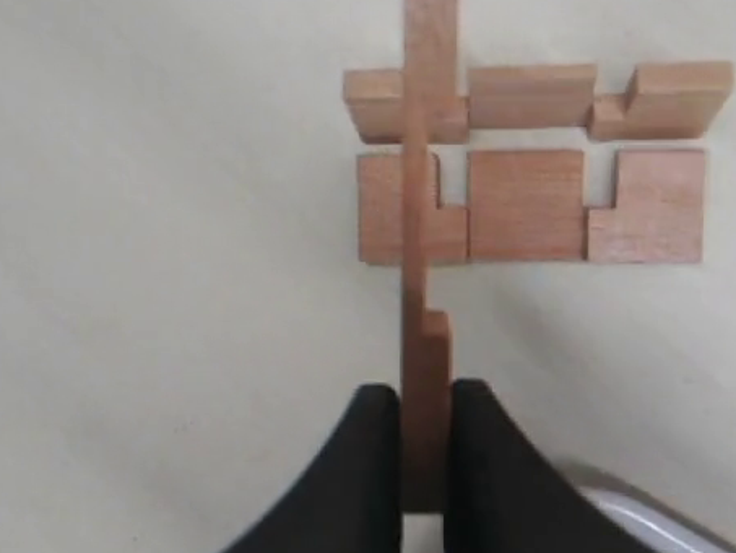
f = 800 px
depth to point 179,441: 20 cm
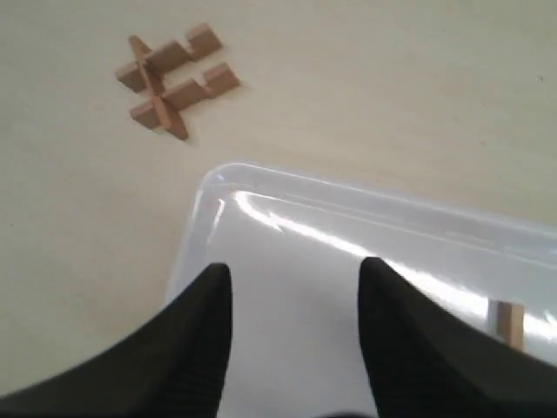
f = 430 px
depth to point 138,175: 31 cm
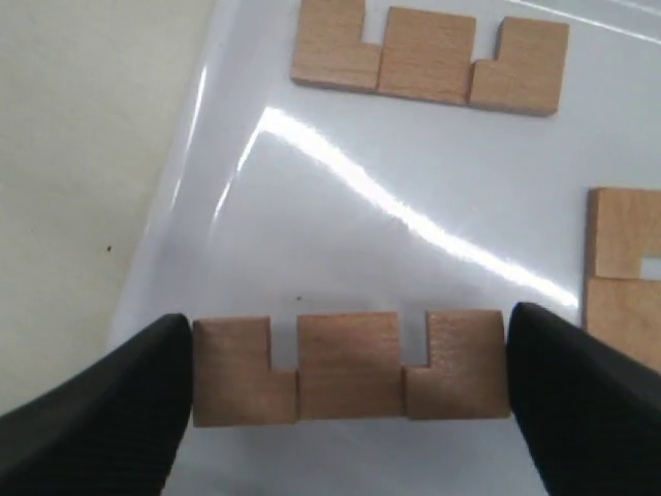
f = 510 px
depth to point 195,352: 12 cm
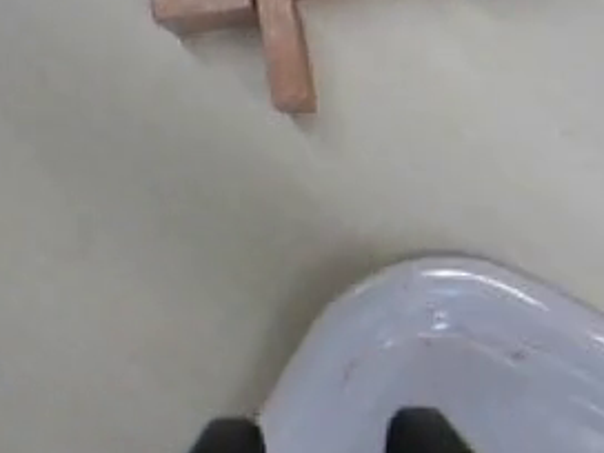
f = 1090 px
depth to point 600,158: 21 cm
